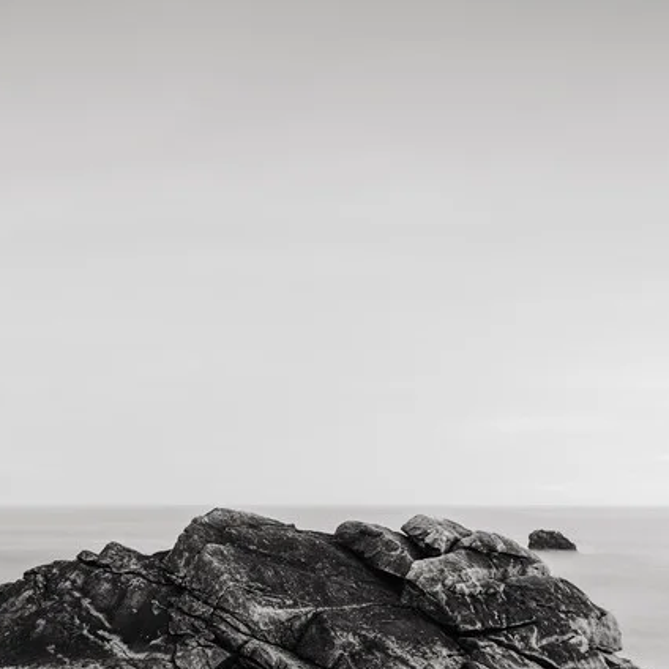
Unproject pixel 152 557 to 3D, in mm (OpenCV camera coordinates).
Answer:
(-3439, 4341, 16482)

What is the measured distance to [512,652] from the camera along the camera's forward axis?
14054mm

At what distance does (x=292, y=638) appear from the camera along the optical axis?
1348 centimetres

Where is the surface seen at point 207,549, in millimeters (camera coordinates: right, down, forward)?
(-2184, 3830, 15119)

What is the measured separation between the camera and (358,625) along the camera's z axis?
44.9ft

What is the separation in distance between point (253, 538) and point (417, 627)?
11.5 feet

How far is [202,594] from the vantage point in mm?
14410

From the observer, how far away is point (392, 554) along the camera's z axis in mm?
15734

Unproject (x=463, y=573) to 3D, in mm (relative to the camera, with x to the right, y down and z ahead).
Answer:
(2194, 4205, 15145)

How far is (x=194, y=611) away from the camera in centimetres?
1408

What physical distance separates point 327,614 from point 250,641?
1.31 metres

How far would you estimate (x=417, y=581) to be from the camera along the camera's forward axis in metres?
15.0

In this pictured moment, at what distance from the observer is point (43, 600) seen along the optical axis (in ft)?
47.9

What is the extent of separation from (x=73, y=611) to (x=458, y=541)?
7.03m

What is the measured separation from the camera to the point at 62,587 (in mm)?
14773
